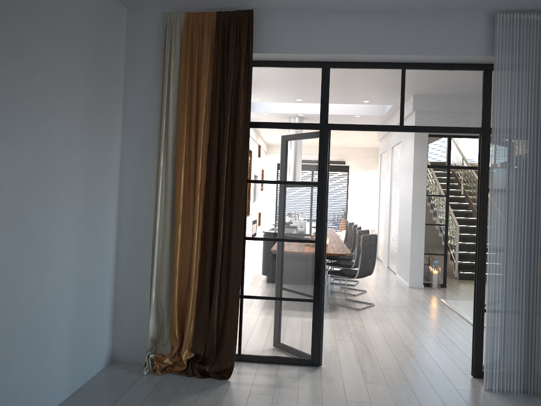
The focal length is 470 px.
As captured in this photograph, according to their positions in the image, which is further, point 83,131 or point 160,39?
point 160,39

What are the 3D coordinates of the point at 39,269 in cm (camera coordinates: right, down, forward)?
(-144, 49, 293)

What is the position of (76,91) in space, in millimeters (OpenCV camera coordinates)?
(-1364, -701, 3300)

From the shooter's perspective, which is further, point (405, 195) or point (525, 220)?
point (405, 195)

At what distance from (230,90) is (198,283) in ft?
5.36

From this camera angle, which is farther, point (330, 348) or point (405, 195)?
point (405, 195)

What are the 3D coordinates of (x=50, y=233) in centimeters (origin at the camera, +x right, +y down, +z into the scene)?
(-142, 28, 303)

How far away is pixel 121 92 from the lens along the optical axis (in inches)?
160

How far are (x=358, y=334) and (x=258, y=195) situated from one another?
83.6 inches

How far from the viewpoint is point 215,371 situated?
3.77m

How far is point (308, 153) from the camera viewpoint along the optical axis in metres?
4.18

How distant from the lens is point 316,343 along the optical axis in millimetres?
4133

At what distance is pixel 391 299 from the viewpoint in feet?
23.3

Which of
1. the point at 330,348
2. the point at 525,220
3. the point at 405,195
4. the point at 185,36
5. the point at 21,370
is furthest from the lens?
the point at 405,195

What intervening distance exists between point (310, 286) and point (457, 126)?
1898 millimetres

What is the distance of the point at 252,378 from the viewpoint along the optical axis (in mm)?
3812

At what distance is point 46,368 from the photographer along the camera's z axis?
10.0 feet

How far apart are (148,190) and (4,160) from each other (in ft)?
5.17

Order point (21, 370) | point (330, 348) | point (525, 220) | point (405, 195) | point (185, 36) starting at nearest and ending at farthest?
point (21, 370) → point (525, 220) → point (185, 36) → point (330, 348) → point (405, 195)

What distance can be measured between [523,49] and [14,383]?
14.2ft

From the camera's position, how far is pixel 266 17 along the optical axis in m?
4.01

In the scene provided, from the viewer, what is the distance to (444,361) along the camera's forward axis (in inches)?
173

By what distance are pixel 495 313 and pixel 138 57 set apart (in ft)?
12.1
